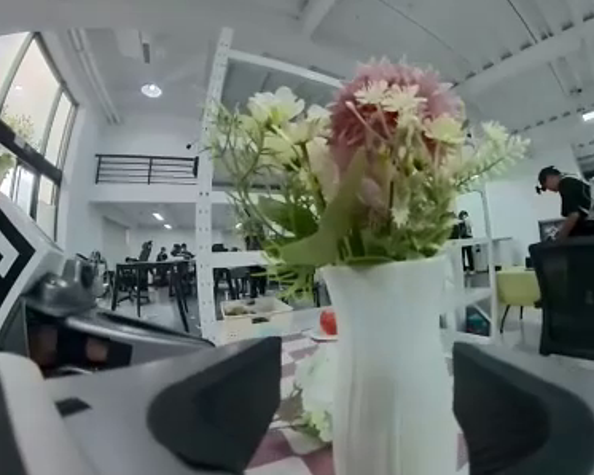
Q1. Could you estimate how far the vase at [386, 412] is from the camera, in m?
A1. Approx. 0.112 meters

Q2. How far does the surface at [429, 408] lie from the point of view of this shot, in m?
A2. Approx. 0.106 meters

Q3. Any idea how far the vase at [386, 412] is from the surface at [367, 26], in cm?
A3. Approx. 242.8 centimeters

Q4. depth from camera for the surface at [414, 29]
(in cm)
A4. Approx. 149.1 centimeters

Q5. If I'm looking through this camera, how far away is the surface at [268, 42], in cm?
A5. Approx. 160.4 centimeters

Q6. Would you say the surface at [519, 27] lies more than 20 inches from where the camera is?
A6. Yes

